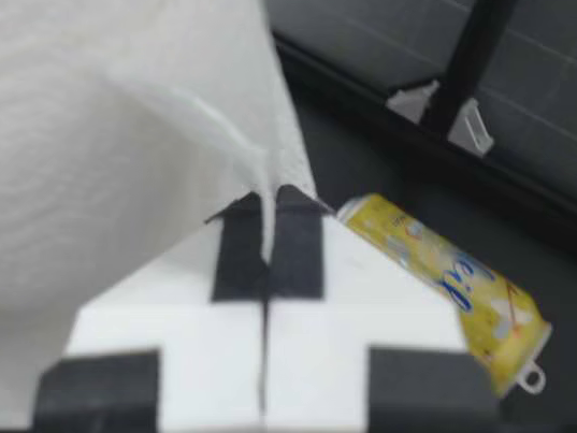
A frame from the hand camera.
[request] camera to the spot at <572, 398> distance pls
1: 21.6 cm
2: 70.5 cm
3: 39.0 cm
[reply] 3
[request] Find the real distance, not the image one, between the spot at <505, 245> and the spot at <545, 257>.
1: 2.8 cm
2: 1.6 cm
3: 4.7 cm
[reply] 1
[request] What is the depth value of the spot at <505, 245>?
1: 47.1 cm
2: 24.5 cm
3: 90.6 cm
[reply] 1
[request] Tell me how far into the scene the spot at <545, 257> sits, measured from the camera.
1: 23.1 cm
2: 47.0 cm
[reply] 2
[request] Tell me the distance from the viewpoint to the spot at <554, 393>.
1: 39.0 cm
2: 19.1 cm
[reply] 1
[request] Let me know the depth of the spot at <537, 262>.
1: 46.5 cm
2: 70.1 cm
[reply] 1
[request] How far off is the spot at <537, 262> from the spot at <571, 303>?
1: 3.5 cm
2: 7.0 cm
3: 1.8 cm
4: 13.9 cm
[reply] 1
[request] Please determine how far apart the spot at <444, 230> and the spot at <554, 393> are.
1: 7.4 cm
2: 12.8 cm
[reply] 2
